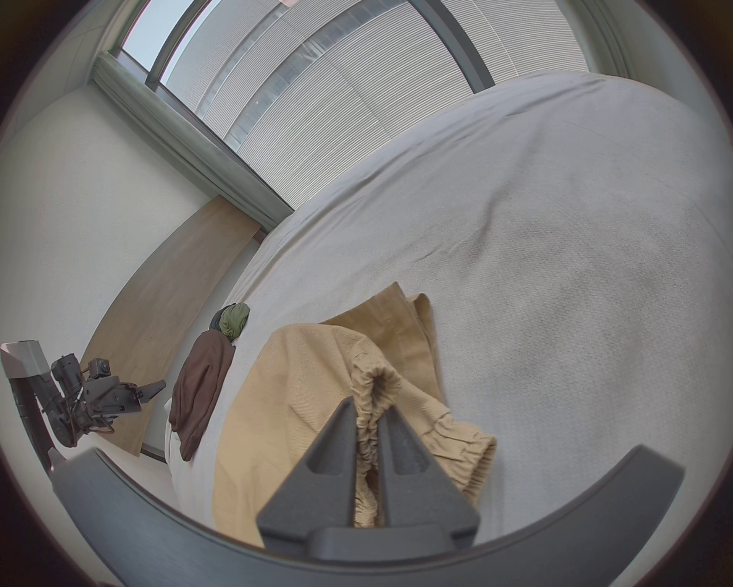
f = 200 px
<question>The surface at x=351, y=264 vs the surface at x=537, y=335, which is nearer the lens?</question>
<answer>Comparing the surface at x=351, y=264 with the surface at x=537, y=335, the nearer to the camera is the surface at x=537, y=335.</answer>
<question>In three-dimensional space, how far apart are the surface at x=312, y=191 and the surface at x=384, y=196? Roughly is fine.</question>
<answer>The surface at x=384, y=196 lies at a distance from the surface at x=312, y=191 of about 1033 millimeters.</answer>
<question>Which one is closer to the lens, the surface at x=374, y=307 or the surface at x=312, y=191, in this image?</question>
<answer>Out of the surface at x=374, y=307 and the surface at x=312, y=191, closest to the camera is the surface at x=374, y=307.</answer>
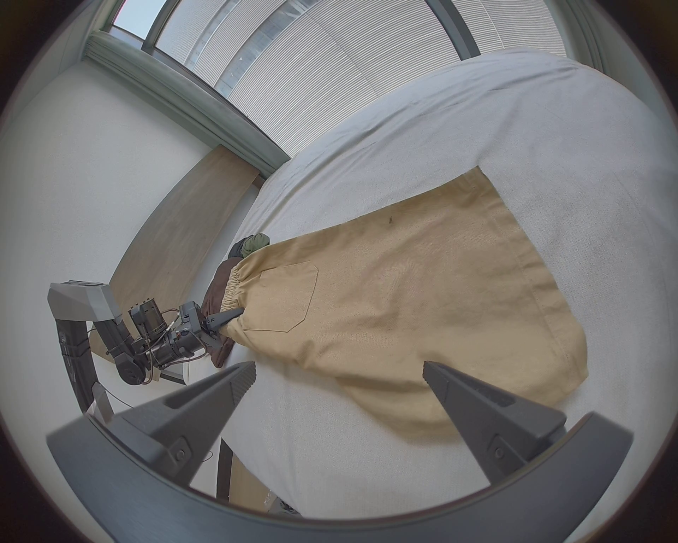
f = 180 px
<question>The surface at x=327, y=318 vs the surface at x=228, y=387, which is nearer the lens?</question>
<answer>Comparing the surface at x=327, y=318 with the surface at x=228, y=387, the nearer to the camera is the surface at x=228, y=387.</answer>
<question>In three-dimensional space, how far apart are the surface at x=327, y=318 and the surface at x=228, y=387? Roughly is fine.</question>
<answer>The surface at x=228, y=387 lies at a distance from the surface at x=327, y=318 of about 169 millimeters.</answer>
<question>Which one is closer to the lens, the surface at x=214, y=223 or the surface at x=274, y=315, in this image?</question>
<answer>Out of the surface at x=214, y=223 and the surface at x=274, y=315, closest to the camera is the surface at x=274, y=315.</answer>
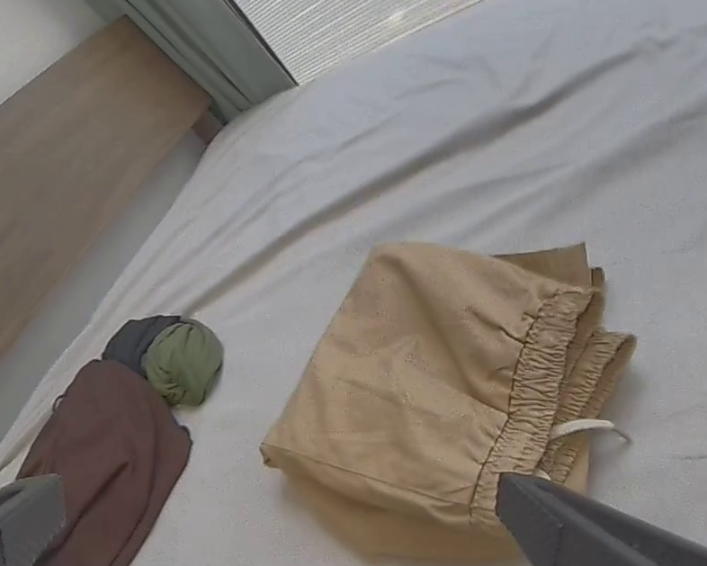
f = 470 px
<question>The surface at x=235, y=194 vs the surface at x=615, y=266, which is nearer the lens?</question>
<answer>Comparing the surface at x=235, y=194 with the surface at x=615, y=266, the nearer to the camera is the surface at x=615, y=266.</answer>
<question>In three-dimensional space, how far apart are the surface at x=551, y=15 and the surface at x=21, y=356? Roughly is fine.</question>
<answer>The surface at x=21, y=356 lies at a distance from the surface at x=551, y=15 of about 1229 millimeters.</answer>
<question>Which one is closer to the lens, the surface at x=551, y=15 or the surface at x=196, y=155, in this image?</question>
<answer>Out of the surface at x=551, y=15 and the surface at x=196, y=155, closest to the camera is the surface at x=551, y=15.</answer>
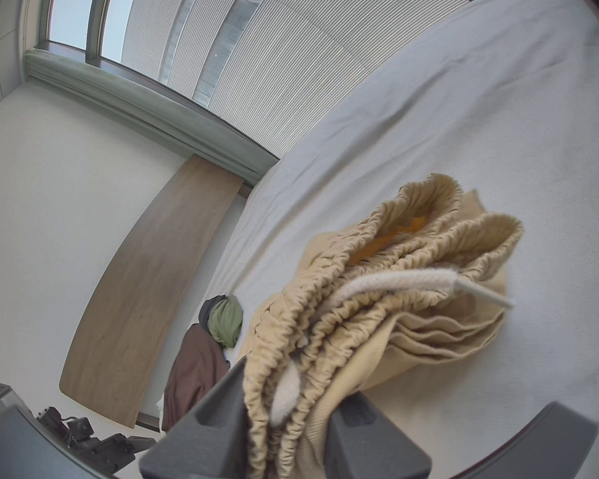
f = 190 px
<question>The surface at x=223, y=193 vs the surface at x=219, y=288, which is nearer the lens?</question>
<answer>Comparing the surface at x=223, y=193 with the surface at x=219, y=288, the nearer to the camera is the surface at x=219, y=288.</answer>
<question>In three-dimensional space, how far apart are the surface at x=265, y=99 and the surface at x=219, y=288? Roughly is fine.</question>
<answer>The surface at x=219, y=288 lies at a distance from the surface at x=265, y=99 of about 951 millimeters.</answer>
<question>Which one is closer to the lens, the surface at x=265, y=99 or the surface at x=411, y=414, in this image?</question>
<answer>Out of the surface at x=265, y=99 and the surface at x=411, y=414, closest to the camera is the surface at x=411, y=414.</answer>
